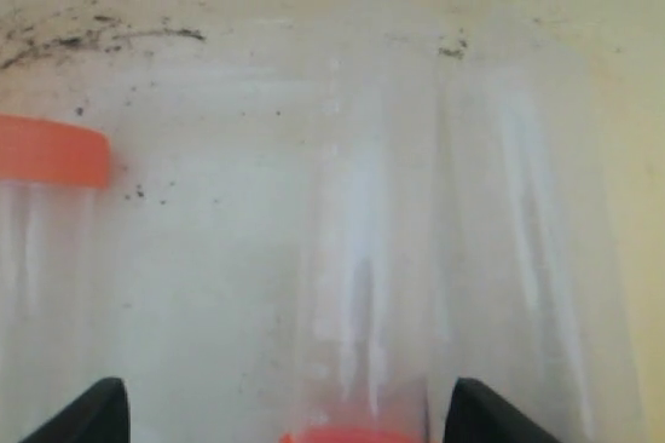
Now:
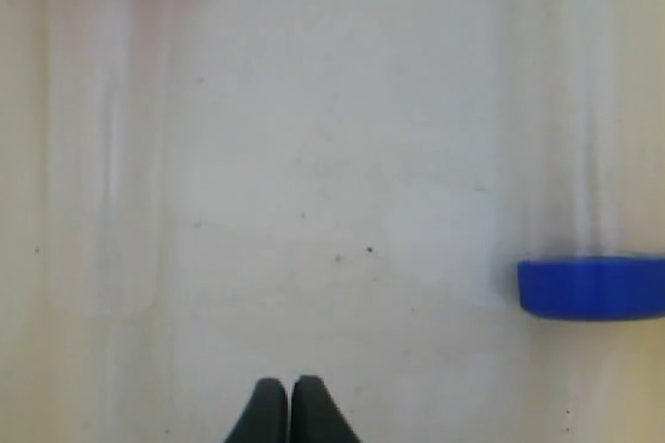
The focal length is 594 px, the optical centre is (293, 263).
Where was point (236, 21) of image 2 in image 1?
[164, 245]
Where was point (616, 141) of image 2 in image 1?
[585, 367]
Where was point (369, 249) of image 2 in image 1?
out of view
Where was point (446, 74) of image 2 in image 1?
[396, 296]
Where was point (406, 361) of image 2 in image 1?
out of view
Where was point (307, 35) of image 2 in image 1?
[243, 258]
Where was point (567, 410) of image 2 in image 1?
out of view
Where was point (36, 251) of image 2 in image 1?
out of view
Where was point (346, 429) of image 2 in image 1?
on the gripper
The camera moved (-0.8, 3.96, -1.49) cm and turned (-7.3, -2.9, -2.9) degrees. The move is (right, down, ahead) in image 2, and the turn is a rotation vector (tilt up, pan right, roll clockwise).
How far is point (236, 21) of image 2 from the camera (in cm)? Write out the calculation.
Same point in image 1: (164, 245)
Lens distortion: small
Without the rotation = (164, 245) rotated by (7.3, 2.9, 2.9) degrees = (197, 163)
Shift in y = 163 - 21 = 142 px
Pixels from centre = 163 - 263 = -100 px
Depth = (focal length · move down - pixels from centre · move ahead) / shift = (594 · 3.96 - (-100) · (-1.49)) / 142 = (2352.24 - 149) / 142 = 2203.24 / 142 = 15.5 cm
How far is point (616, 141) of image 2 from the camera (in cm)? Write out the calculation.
Same point in image 1: (585, 367)
Lens distortion: small
Without the rotation = (585, 367) rotated by (7.3, 2.9, 2.9) degrees = (614, 307)
Shift in y = 307 - 141 = 166 px
Pixels from centre = 307 - 263 = 44 px
Depth = (focal length · move down - pixels from centre · move ahead) / shift = (594 · 3.96 - 44 · (-1.49)) / 166 = (2352.24 - (-65.56)) / 166 = 2417.8 / 166 = 14.6 cm
